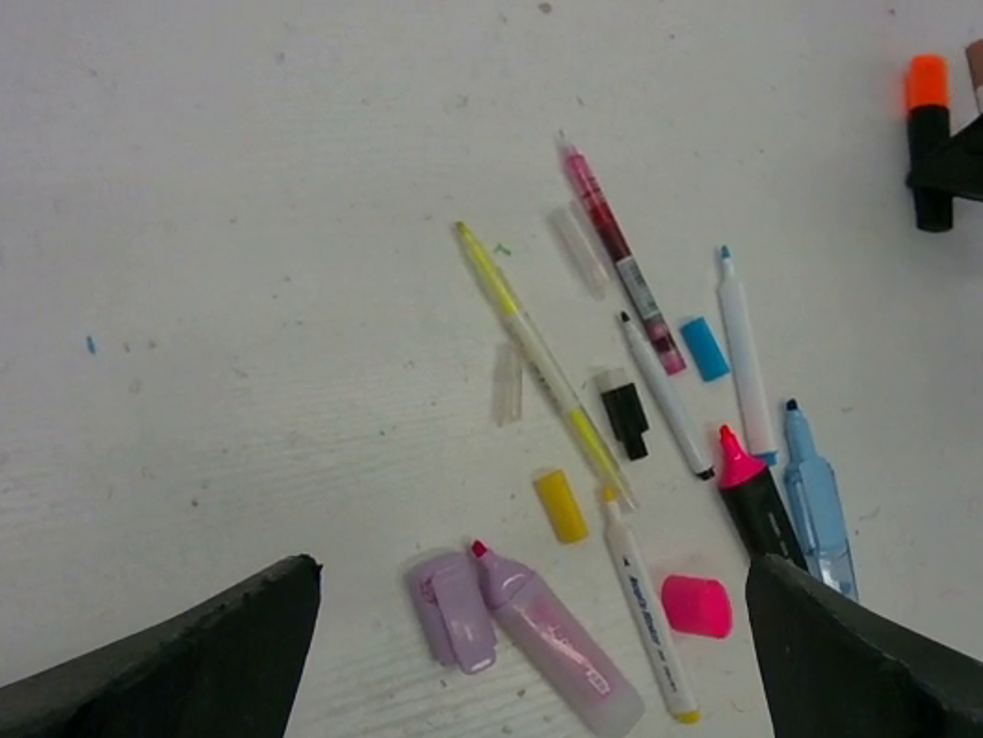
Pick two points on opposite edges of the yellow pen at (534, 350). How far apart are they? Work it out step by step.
Physical span ~ 14.3 cm
Opposite edges: (457, 225), (631, 507)
Span in the image = sqrt((631 - 457)**2 + (507 - 225)**2) = 331 px
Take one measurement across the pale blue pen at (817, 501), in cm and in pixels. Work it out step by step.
Physical span ~ 2.6 cm
Opposite edges: (789, 509), (838, 497)
Span in the image = sqrt((838 - 789)**2 + (509 - 497)**2) = 50 px
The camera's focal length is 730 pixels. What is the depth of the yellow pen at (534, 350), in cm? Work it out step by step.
Depth = focal length * physical span / span in the image = 730 * 14.3 / 331 = 31.5 cm
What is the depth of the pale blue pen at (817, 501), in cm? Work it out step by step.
Depth = focal length * physical span / span in the image = 730 * 2.6 / 50 = 38.0 cm
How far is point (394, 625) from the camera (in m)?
0.278
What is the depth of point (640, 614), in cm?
31.8
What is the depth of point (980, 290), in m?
0.453
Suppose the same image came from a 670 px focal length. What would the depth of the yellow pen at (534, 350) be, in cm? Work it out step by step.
Depth = focal length * physical span / span in the image = 670 * 14.3 / 331 = 28.9 cm
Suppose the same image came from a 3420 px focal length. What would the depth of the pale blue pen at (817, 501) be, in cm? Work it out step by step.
Depth = focal length * physical span / span in the image = 3420 * 2.6 / 50 = 177.8 cm
